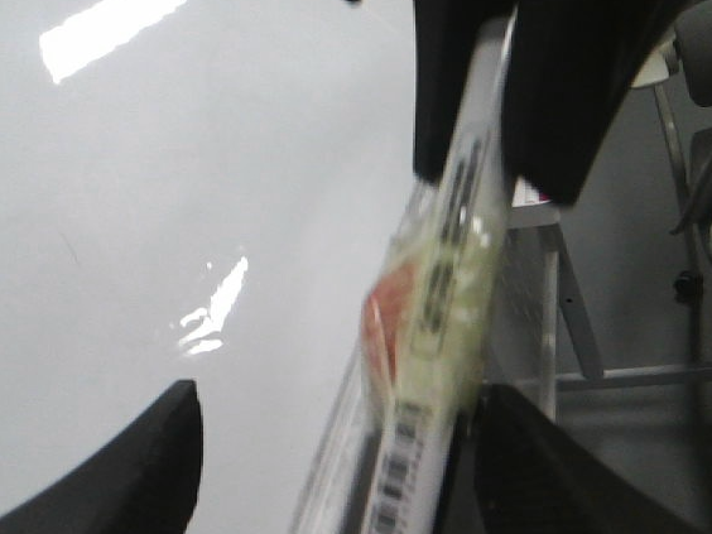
lens-to-spot at <139, 248> distance	0.266 meters.
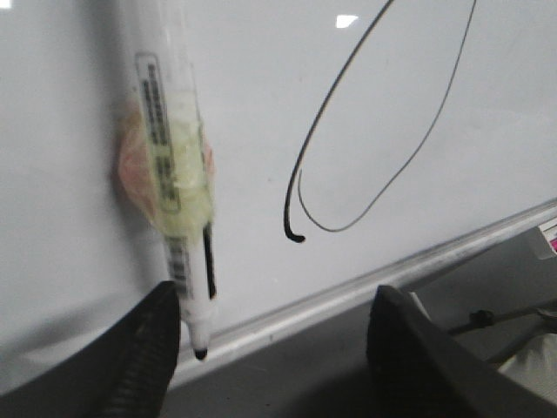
lens-to-spot at <156, 61> distance	0.110 meters.
